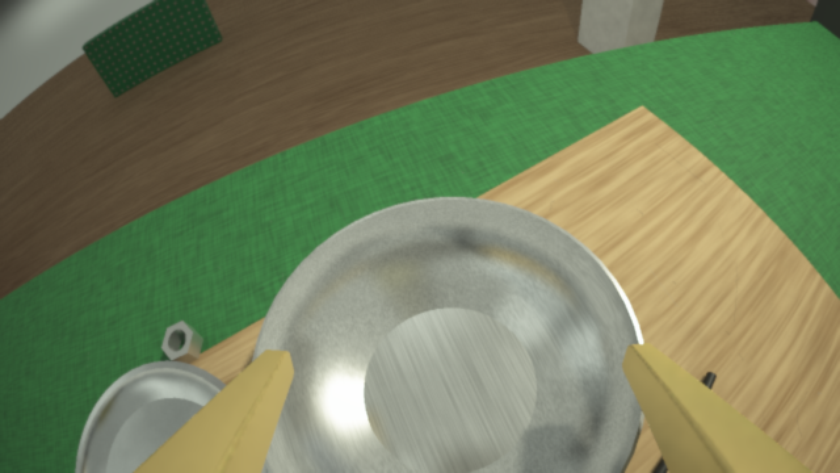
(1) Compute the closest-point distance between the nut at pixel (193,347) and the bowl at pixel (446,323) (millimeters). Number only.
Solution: 63
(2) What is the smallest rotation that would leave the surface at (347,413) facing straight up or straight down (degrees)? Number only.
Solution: 27
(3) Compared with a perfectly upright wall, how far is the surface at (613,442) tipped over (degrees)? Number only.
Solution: 26
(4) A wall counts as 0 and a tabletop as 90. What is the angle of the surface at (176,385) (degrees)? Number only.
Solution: 63
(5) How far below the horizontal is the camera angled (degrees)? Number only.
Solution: 56
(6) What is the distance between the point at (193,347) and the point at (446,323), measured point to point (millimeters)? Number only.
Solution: 128
